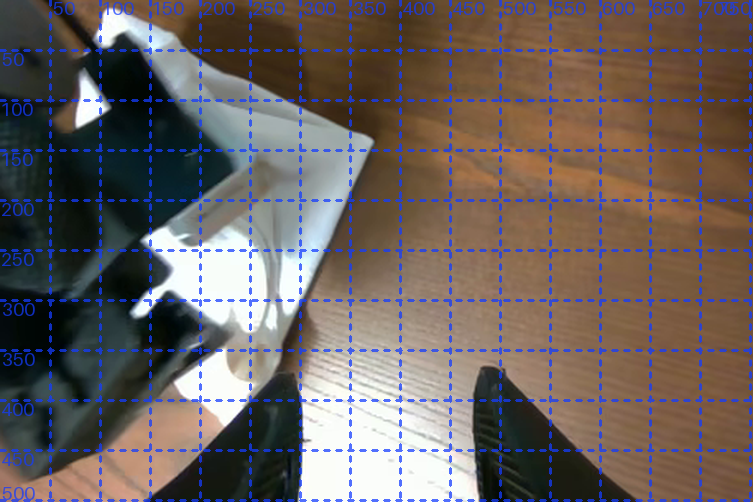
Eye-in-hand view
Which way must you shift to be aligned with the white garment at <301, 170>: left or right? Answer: Left
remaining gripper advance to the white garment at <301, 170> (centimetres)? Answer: Around 25.6cm
